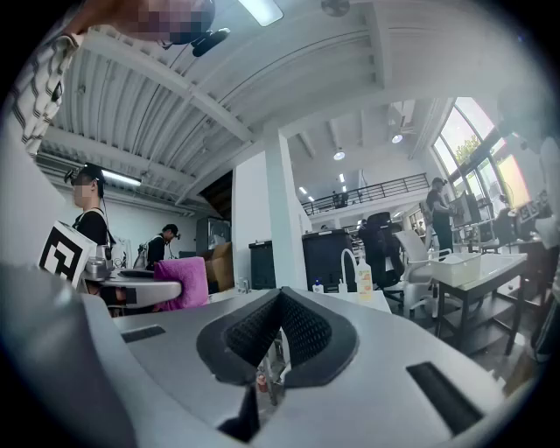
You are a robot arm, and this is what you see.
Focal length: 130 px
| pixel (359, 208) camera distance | 5.4 meters |
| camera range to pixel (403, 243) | 1.1 meters |
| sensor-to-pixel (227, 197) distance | 2.9 meters |
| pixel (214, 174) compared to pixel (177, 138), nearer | pixel (177, 138) |
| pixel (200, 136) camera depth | 1.6 meters |
